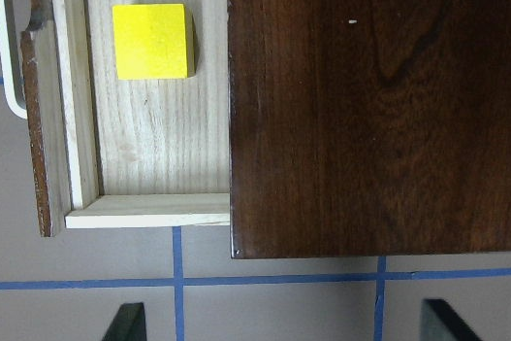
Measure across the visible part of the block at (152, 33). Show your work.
True span ≈ 4.9 cm
Endpoints: (152, 3), (154, 77)
Span in the image = √((154 − 152)² + (77 − 3)²) = 74 px
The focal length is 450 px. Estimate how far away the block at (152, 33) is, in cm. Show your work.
Distance from the camera = focal length × true span / span in the image = 450 × 4.9 / 74 = 29.8 cm
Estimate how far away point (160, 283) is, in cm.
52.9
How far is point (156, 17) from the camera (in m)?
0.304
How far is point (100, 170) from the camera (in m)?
0.374
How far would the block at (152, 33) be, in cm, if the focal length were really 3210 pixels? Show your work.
Distance from the camera = focal length × true span / span in the image = 3210 × 4.9 / 74 = 212.6 cm
